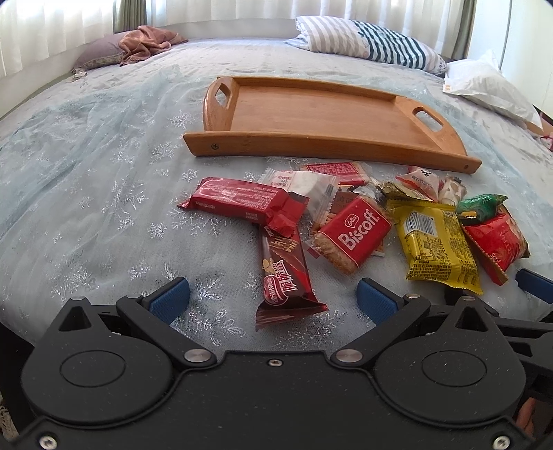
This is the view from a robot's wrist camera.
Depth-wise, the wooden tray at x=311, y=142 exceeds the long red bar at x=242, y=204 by 8.0 centimeters.
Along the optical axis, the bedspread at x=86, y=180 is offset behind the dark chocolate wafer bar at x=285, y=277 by 6.8 centimeters.
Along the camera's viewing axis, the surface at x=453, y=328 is 6.1 centimeters out.
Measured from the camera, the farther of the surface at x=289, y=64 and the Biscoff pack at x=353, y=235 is the surface at x=289, y=64.
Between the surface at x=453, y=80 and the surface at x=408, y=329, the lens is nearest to the surface at x=408, y=329.
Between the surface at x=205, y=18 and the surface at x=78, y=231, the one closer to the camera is the surface at x=78, y=231.
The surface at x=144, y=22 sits 113.9 centimeters from the camera.
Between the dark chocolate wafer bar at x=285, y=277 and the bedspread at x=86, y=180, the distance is 21.9 centimeters.
